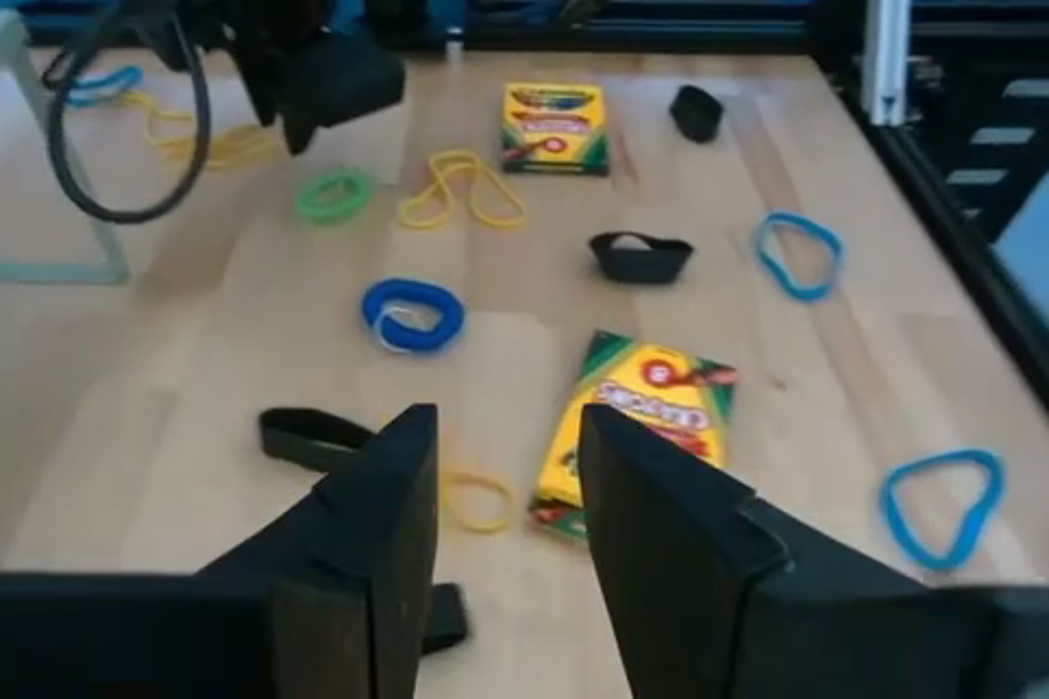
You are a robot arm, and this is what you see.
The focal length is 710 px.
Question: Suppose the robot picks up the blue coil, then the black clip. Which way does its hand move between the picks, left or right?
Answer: Right.

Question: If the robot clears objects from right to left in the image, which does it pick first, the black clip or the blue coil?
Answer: The black clip.

